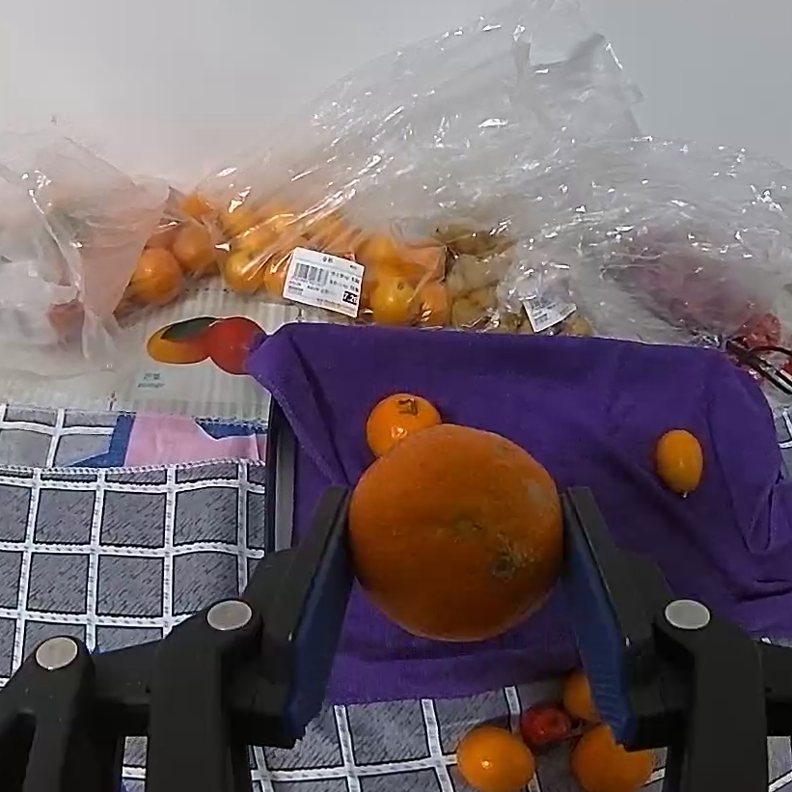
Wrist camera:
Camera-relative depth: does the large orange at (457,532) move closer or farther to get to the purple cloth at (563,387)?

farther

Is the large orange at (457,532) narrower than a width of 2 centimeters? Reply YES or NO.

NO

